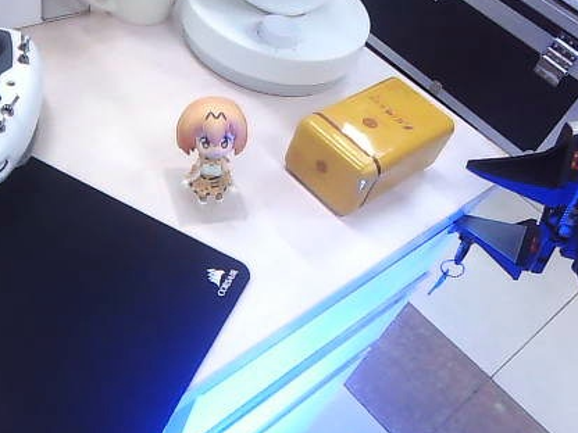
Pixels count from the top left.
Tip to tip, the rounded yellow-orange metal box located at column 368, row 142 measures about 14.6 centimeters.
Straight-line distance, the rounded yellow-orange metal box located at column 368, row 142 to the pale bench located at column 121, row 110: 23.2 centimeters.
To fit around the rounded yellow-orange metal box located at column 368, row 142, the fingers should spread 9.1 centimeters.
